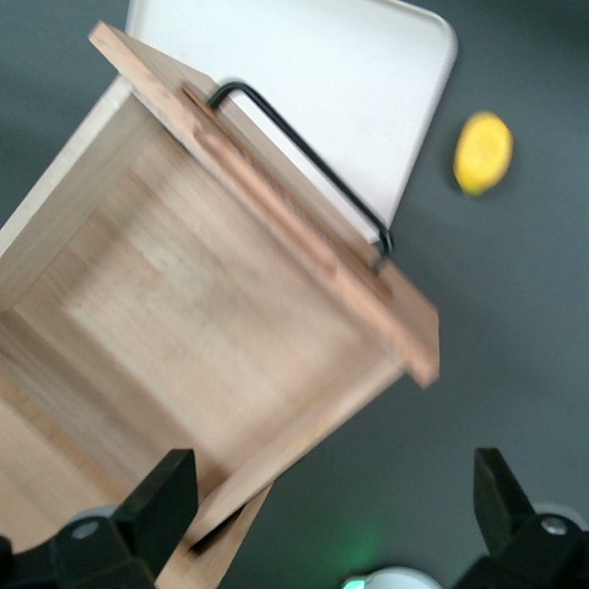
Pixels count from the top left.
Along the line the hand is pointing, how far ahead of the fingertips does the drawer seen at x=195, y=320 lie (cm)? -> 25.2cm
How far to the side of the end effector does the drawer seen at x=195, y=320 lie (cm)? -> left by 13.3cm
